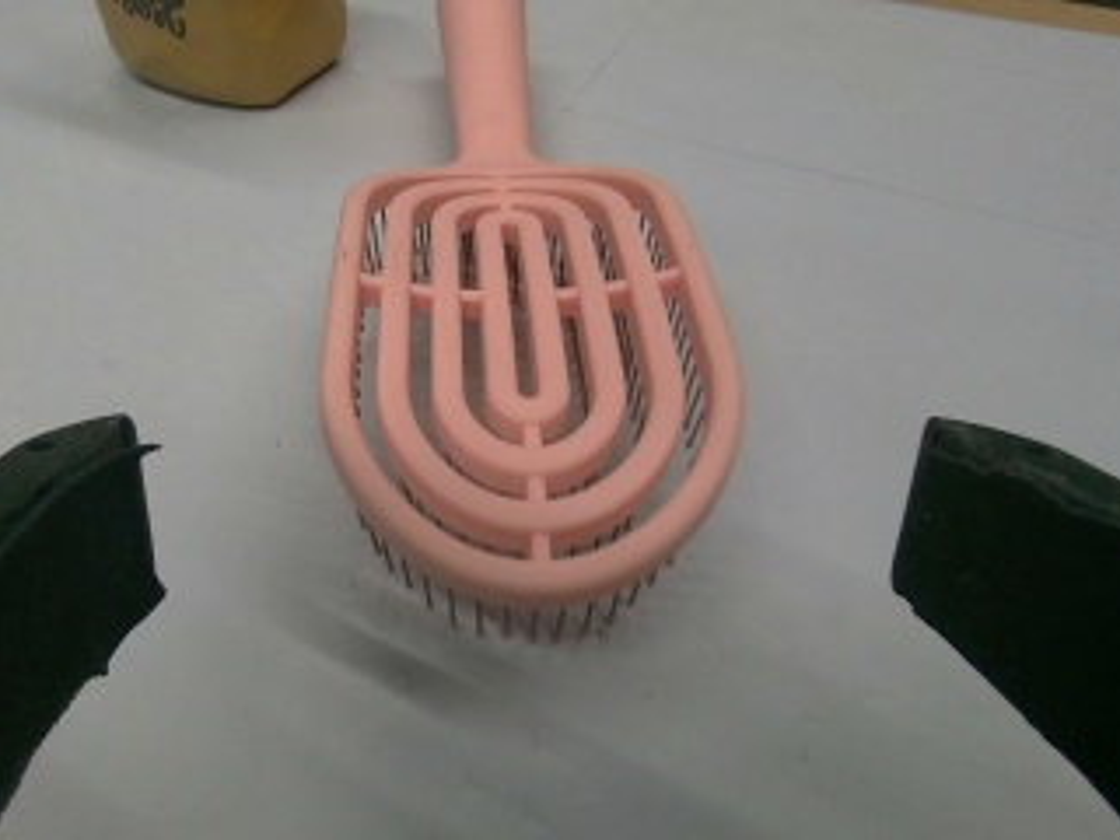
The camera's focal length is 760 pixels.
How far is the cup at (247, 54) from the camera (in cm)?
25.9
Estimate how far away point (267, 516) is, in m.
0.153
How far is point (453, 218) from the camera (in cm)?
16.6
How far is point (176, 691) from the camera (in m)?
0.130
